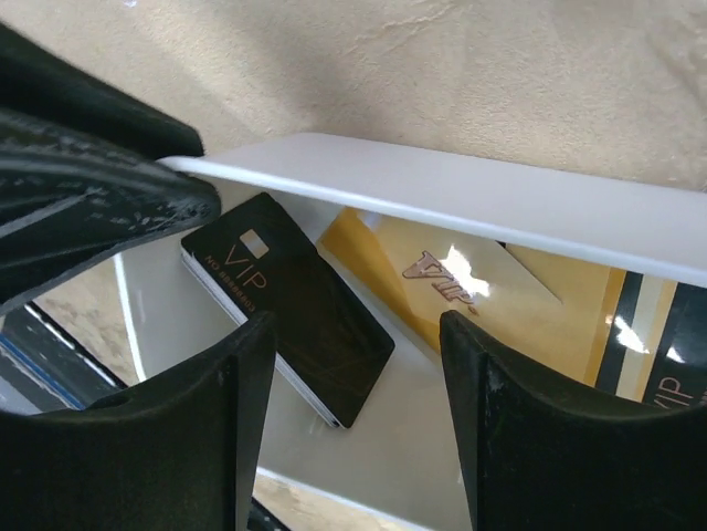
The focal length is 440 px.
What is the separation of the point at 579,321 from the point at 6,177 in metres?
0.175

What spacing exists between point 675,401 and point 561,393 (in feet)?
0.387

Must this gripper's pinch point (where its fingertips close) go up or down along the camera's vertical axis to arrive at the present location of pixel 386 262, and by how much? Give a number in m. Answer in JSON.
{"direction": "up", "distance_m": 0.019}

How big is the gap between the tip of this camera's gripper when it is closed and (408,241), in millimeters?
41

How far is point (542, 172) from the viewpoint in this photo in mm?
144

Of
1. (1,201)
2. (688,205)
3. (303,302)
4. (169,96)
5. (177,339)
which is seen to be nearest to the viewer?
(1,201)

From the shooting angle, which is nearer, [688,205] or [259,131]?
[688,205]

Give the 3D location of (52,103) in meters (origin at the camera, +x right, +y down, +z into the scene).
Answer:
(-0.070, -0.038, 0.097)

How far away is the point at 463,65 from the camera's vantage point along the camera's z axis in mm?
145

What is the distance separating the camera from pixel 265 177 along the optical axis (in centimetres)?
10.2

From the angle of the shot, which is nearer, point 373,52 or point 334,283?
point 373,52

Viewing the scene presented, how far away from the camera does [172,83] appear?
187 mm

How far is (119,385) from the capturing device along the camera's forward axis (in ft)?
1.068

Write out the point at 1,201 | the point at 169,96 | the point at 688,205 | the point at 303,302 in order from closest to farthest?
the point at 1,201 < the point at 688,205 < the point at 303,302 < the point at 169,96

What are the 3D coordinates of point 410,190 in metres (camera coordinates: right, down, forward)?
(0.012, -0.019, 0.103)

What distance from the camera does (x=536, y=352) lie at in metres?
0.175

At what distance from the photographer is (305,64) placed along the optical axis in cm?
16.3

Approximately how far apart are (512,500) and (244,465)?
6.5cm

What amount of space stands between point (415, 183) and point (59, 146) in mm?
78

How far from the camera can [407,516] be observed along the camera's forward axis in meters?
0.138

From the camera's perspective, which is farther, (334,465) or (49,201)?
(334,465)

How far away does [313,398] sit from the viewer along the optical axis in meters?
0.157

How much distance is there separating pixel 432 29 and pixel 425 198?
0.259 ft

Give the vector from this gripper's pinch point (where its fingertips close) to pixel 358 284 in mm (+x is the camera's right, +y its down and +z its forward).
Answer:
(0, -10, 38)

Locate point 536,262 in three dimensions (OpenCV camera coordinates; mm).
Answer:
(64, -3, 159)

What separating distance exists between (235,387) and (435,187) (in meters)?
0.069

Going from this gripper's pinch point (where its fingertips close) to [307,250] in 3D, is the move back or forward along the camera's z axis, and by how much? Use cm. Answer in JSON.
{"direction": "forward", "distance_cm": 2.9}
